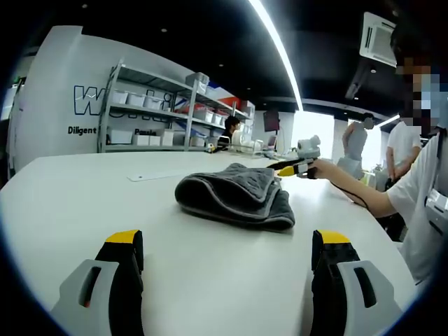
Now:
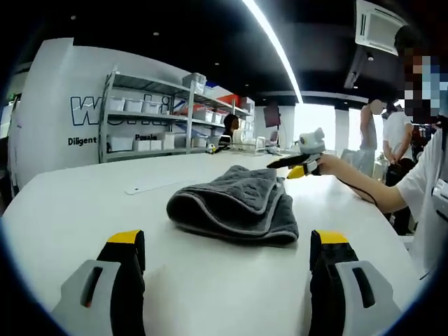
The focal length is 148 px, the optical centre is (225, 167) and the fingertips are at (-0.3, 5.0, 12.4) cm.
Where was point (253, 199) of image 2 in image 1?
[255, 189]
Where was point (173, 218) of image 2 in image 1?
[180, 202]
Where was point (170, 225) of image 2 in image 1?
[176, 208]
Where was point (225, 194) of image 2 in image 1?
[231, 181]
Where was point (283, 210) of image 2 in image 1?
[280, 201]
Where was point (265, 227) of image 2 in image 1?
[265, 214]
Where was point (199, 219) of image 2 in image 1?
[206, 203]
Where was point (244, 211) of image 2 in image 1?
[247, 197]
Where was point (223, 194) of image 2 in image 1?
[229, 181]
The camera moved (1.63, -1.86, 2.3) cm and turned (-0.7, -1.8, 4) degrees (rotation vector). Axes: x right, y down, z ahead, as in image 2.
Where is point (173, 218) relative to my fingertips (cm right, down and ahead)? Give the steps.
Match in image 1: (180, 202)
Lens distortion: too large to triangulate
Depth by eye ≈ 19.1 cm
Right of the camera ≈ -7.4 cm
Down from the camera ≈ 7.2 cm
From the fingertips = (right, down, depth) − fingertips = (-7.4, 7.2, 19.1) − (-0.3, 5.0, 12.4) = (-7.1, 2.2, 6.7) cm
Between the fingers? no
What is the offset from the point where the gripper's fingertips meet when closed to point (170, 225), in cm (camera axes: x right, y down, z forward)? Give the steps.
Match in image 1: (176, 208)
Lens distortion: too large to triangulate
Depth by eye ≈ 20.6 cm
Right of the camera ≈ -8.6 cm
Down from the camera ≈ 8.9 cm
From the fingertips = (right, down, depth) − fingertips = (-8.6, 8.9, 20.6) − (-0.3, 5.0, 12.4) = (-8.3, 3.9, 8.2) cm
Between the fingers? no
